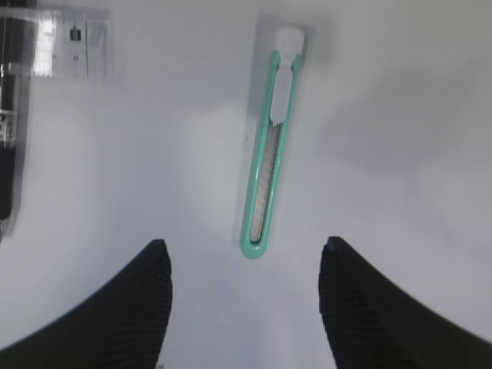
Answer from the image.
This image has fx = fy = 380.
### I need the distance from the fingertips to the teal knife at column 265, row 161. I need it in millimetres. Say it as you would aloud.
ninety-nine millimetres

